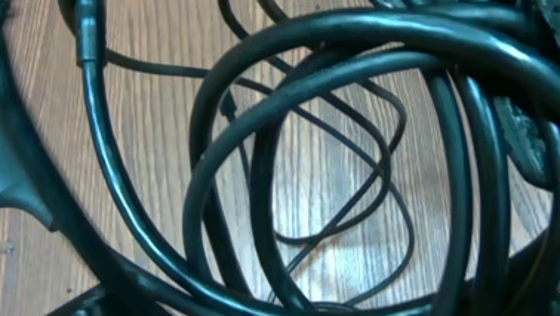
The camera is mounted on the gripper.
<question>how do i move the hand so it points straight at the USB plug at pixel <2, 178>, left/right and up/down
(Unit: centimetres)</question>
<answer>Go 7 cm left and 1 cm up.</answer>
